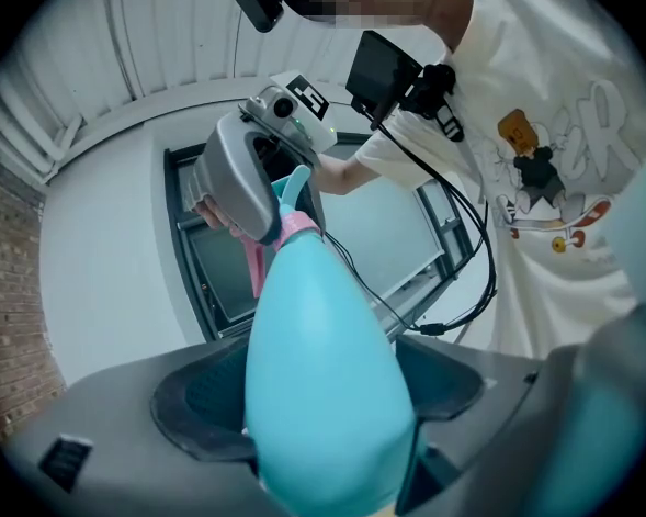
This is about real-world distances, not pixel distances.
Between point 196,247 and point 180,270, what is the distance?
0.266 m

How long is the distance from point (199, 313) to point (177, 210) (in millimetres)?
780

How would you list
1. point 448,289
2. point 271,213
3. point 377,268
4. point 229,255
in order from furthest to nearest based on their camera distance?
point 448,289
point 377,268
point 229,255
point 271,213

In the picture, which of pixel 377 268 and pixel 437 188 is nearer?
pixel 377 268

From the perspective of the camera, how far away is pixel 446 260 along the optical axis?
1965 millimetres

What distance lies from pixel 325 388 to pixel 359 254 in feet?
4.788

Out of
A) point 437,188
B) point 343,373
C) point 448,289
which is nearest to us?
point 343,373

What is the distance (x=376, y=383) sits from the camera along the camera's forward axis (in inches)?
2.46

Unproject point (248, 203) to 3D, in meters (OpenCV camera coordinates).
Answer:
(-0.042, -0.031, 0.086)

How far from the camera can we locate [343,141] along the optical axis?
1.680 metres

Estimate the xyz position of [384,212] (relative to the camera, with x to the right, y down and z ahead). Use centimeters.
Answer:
(65.7, -49.3, 168.2)

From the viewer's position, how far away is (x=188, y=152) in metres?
1.056

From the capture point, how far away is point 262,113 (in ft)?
0.368

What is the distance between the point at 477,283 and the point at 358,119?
268.6 cm

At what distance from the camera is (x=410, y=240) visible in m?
1.783

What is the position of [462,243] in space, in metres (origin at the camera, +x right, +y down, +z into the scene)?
(2.273, -0.246, 2.243)

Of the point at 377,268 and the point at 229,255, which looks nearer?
the point at 229,255

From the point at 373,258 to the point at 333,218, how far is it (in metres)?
0.526

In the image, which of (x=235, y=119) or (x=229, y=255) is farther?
(x=229, y=255)

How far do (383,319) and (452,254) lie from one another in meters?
1.567

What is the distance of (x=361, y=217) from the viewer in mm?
1551

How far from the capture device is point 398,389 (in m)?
0.066

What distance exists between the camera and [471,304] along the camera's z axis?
1.538 m
